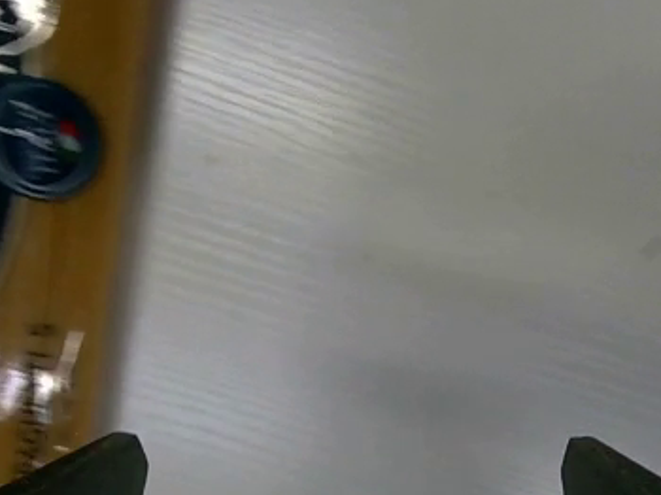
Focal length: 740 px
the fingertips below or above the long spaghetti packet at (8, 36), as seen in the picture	below
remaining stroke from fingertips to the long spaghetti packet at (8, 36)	11 cm
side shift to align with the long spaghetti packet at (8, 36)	left: 9 cm
